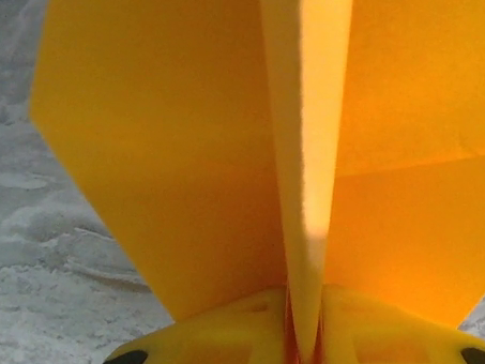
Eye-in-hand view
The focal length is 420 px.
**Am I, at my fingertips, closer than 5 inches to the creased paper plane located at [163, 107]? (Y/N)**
Y

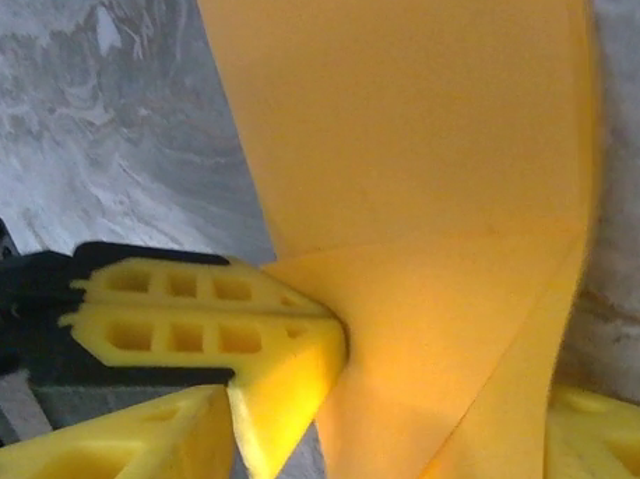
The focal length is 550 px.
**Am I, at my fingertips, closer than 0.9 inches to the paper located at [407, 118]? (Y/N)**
N

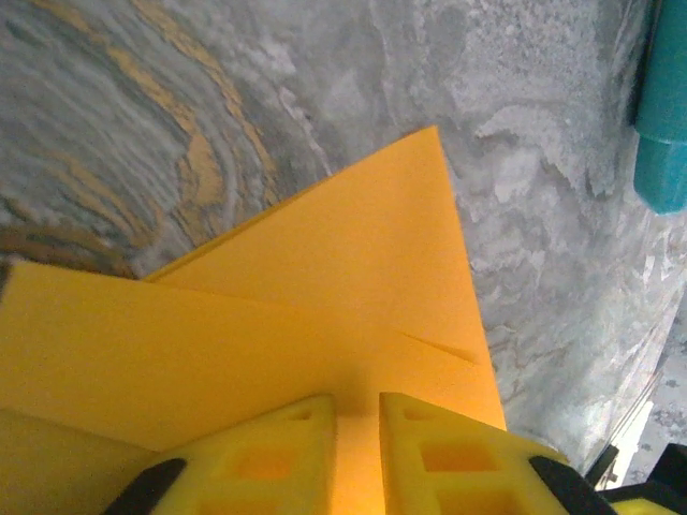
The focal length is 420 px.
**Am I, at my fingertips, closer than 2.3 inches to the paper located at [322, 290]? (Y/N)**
Y

